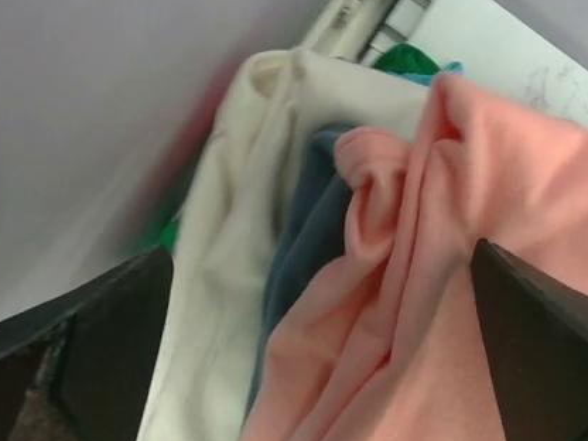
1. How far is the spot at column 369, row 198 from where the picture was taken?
13.5cm
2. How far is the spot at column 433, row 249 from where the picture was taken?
12.6cm
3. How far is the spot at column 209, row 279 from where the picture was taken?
18.8cm
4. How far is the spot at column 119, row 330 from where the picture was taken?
11.5cm
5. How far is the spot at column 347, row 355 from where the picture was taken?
13.3cm
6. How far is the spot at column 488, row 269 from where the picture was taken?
12.8cm
